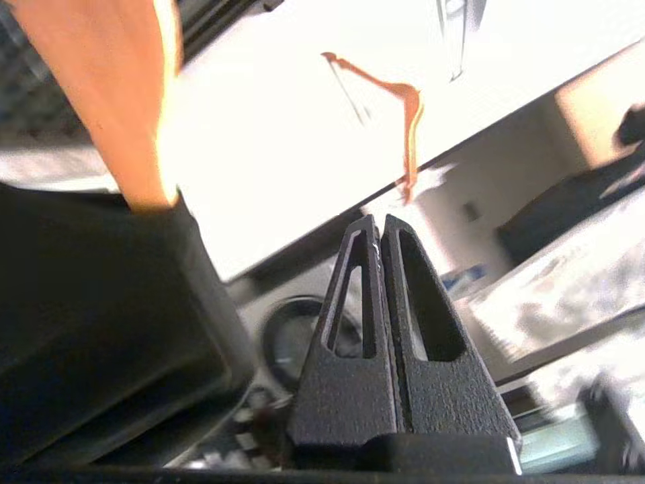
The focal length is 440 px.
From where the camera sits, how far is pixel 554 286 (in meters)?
0.82

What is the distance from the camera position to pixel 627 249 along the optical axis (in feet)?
2.49

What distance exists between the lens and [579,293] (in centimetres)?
80.6

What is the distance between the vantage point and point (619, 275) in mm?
771

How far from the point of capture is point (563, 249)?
799 millimetres

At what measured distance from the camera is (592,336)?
0.82 meters

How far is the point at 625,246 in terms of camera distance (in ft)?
2.49

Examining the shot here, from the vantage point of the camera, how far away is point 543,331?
844 mm

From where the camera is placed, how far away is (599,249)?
0.78 m
